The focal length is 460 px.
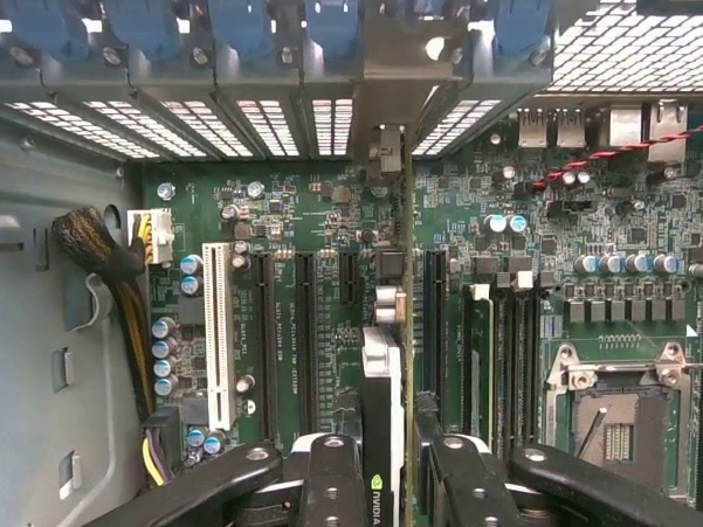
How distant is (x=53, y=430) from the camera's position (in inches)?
6.14

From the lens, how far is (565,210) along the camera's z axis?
0.219 meters

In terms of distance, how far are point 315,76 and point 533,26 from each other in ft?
0.164

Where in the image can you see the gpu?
(383, 393)

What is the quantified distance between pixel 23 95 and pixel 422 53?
10.0 centimetres

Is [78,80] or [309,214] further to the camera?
[309,214]

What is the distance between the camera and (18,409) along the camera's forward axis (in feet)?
0.457

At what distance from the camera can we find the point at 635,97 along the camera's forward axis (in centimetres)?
19.1

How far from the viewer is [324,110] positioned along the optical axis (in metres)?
0.133

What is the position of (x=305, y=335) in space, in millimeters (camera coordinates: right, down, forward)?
(-22, 35, 221)

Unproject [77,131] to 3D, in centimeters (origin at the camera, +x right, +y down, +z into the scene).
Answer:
(-9.0, -4.4, 15.2)

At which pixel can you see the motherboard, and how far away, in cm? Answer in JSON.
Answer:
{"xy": [570, 216], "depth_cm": 22.4}

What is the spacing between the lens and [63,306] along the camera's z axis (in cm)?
16.4

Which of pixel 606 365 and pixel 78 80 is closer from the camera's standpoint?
pixel 78 80

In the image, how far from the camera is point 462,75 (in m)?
0.113

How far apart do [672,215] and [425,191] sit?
0.413 ft

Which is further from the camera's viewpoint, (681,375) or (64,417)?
(681,375)

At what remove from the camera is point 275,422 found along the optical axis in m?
0.223

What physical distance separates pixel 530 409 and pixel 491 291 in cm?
6.7
